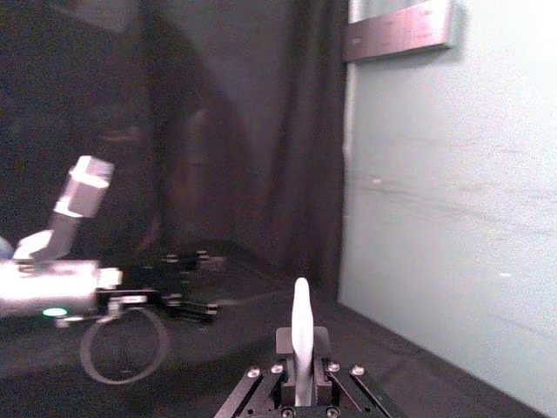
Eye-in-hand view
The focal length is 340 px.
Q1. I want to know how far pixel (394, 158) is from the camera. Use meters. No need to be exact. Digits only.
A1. 0.84

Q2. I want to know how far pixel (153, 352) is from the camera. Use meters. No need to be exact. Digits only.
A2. 0.46

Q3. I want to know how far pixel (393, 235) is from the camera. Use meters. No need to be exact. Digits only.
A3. 0.87

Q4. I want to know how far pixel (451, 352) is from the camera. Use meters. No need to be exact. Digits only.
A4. 0.78

